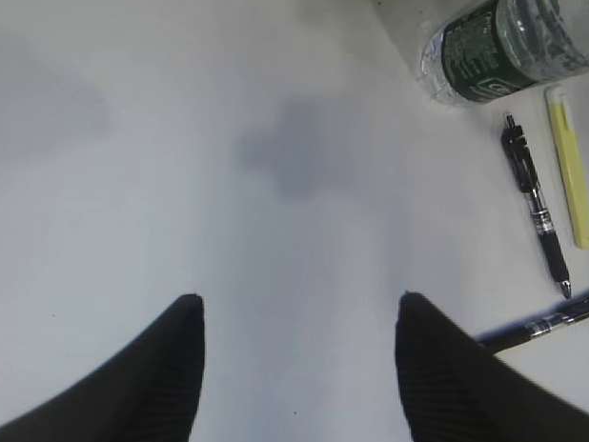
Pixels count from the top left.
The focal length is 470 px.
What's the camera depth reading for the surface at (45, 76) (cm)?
25.8 cm.
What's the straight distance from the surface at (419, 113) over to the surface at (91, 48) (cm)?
21.3 cm.
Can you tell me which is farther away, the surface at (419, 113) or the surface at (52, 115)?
The surface at (419, 113).
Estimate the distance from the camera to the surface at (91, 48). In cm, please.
26.4 cm.
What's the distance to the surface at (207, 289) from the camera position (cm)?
28.8 cm.
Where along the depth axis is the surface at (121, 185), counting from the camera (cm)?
27.2 cm.
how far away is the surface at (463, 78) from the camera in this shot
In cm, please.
28.6 cm.
